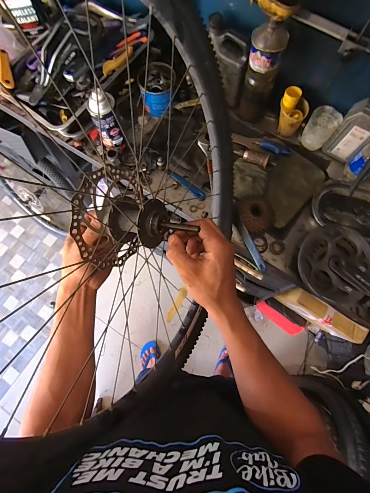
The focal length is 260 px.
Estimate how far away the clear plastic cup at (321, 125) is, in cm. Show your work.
Edges: (334, 108), (304, 147)
True size ~ 13.0 cm
Size in pixels = sqrt((334 - 304)**2 + (147 - 108)**2) = 49 px
Distance from the camera = focal length * true size / size in pixels = 260 * 13.0 / 49 = 69.0 cm
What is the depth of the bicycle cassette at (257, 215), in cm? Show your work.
Edges: (255, 195), (255, 234)
True size ~ 9.7 cm
Size in pixels = 234 - 195 = 39 px
Distance from the camera = focal length * true size / size in pixels = 260 * 9.7 / 39 = 64.7 cm
